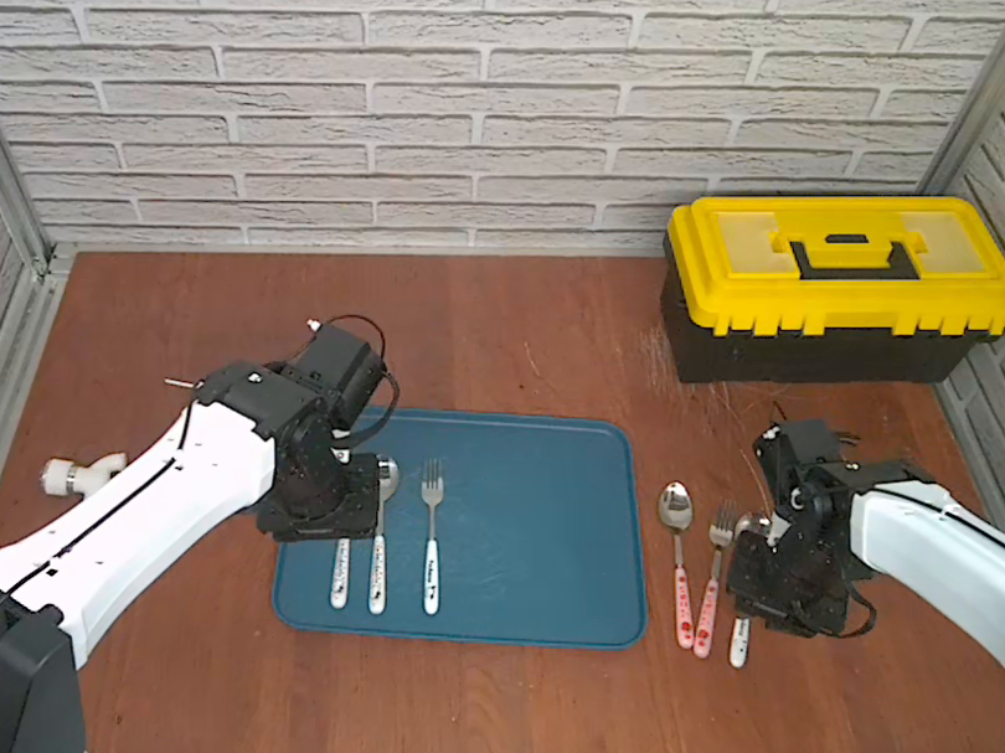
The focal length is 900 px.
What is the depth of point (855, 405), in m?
1.08
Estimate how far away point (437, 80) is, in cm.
106.1
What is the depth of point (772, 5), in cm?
99.3
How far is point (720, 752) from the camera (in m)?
0.84
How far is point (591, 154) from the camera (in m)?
1.15
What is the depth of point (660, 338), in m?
1.14
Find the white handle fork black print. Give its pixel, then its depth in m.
(432, 486), 0.997 m
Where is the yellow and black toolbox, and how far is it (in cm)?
(756, 290), 97.7 cm
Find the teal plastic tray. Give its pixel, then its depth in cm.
(540, 516), 97.8 cm
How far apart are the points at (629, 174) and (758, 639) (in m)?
0.59
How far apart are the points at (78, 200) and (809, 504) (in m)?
0.97
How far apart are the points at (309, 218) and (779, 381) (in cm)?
64.2
